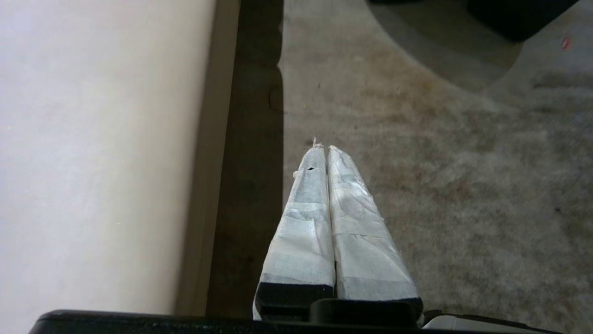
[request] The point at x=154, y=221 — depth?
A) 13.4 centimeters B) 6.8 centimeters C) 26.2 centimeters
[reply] C) 26.2 centimeters
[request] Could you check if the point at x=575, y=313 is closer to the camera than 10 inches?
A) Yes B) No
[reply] B) No
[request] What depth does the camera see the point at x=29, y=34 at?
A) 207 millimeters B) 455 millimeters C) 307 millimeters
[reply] C) 307 millimeters
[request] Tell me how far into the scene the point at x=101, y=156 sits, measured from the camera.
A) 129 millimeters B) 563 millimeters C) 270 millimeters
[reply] C) 270 millimeters
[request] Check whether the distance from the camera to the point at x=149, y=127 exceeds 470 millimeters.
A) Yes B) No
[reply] B) No
